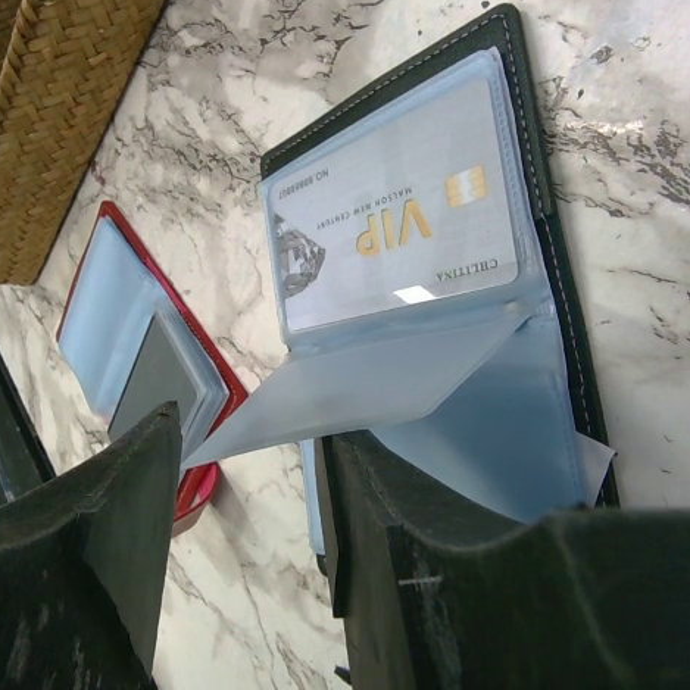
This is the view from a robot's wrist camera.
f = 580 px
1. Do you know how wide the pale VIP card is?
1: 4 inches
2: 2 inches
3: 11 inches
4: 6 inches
2
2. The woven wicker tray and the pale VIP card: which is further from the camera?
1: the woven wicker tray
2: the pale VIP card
1
